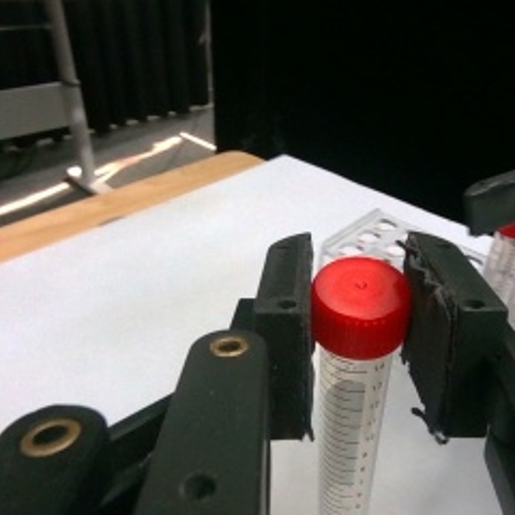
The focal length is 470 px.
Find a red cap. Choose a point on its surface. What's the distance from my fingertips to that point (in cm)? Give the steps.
Where the fingertips would meet: at (355, 289), depth ≈ 11.4 cm
Red cap: at (361, 288), depth ≈ 9.2 cm
Ahead = object depth − fingertip depth = 9.2 − 11.4 = -2.2 cm
Right of the fingertips ≈ -0.1 cm
Down from the fingertips ≈ -0.2 cm
Total distance = √(ahead² + right² + down²) = √((-2.2)² + (-0.1)² + (-0.2)²) = 2.2 cm
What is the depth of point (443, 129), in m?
1.067
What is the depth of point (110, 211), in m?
0.528
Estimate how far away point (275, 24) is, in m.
1.310
